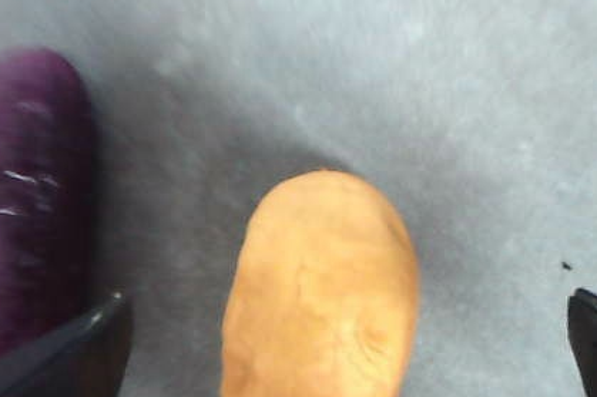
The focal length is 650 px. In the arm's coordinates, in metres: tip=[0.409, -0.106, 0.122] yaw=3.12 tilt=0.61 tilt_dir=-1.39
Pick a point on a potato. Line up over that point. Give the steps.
Potato: pixel (319, 329)
Going straight down, the gripper lands at: (380, 322)
Gap right in the picture: about -0.016 m
Gap up in the picture: about -0.001 m
Picture right, in the arm's axes = (cos(yaw), sin(yaw)) = (cos(3.12), sin(3.12)) = (-1.000, 0.022)
Picture up, in the arm's axes = (-sin(yaw), cos(yaw)) = (-0.022, -1.000)
Move = gap right * picture right + gap up * picture up = -0.016 * (-1.000, 0.022) + (-0.001) * (-0.022, -1.000) = (0.016, 0.001) m
Target = tip + move = (0.409, -0.106) + (0.016, 0.001) = (0.425, -0.105) m
Length of the move = sqrt(0.016^2 + 0.001^2) = 0.016 m
Already lined up (within 0.02 m)? 0.016 < 0.02, so yes
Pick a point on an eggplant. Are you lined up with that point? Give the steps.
Eggplant: pixel (24, 205)
Going straight down, the gripper lands at: (380, 322)
Gap right in the picture: about -0.122 m
Gap up in the picture: about 0.040 m
Picture right, in the arm's axes = (cos(yaw), sin(yaw)) = (cos(3.12), sin(3.12)) = (-1.000, 0.022)
Picture up, in the arm's axes = (-sin(yaw), cos(yaw)) = (-0.022, -1.000)
Move = gap right * picture right + gap up * picture up = -0.122 * (-1.000, 0.022) + 0.040 * (-0.022, -1.000) = (0.121, -0.043) m
Target = tip + move = (0.409, -0.106) + (0.121, -0.043) = (0.530, -0.149) m
Length of the move = sqrt(0.121^2 + (-0.043)^2) = 0.128 m
Lined up (within 0.02 m)? 0.128 >= 0.02, so no
